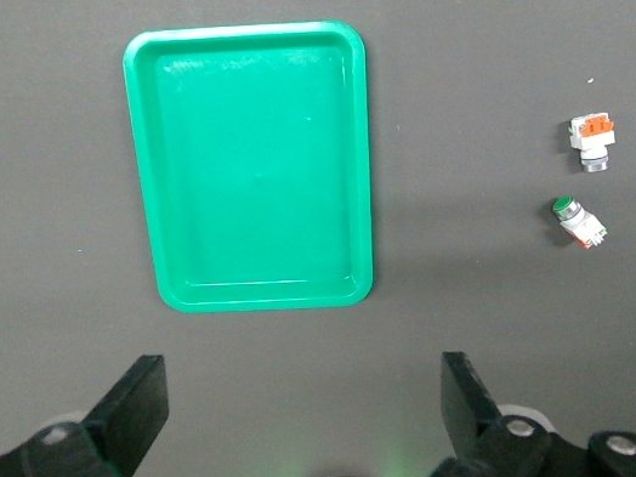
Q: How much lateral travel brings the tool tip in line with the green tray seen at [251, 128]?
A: Left: 8.8 cm
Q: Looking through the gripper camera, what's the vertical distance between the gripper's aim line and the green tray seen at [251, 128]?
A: Up: 12.0 cm
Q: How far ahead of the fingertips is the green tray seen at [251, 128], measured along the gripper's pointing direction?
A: 39.9 cm
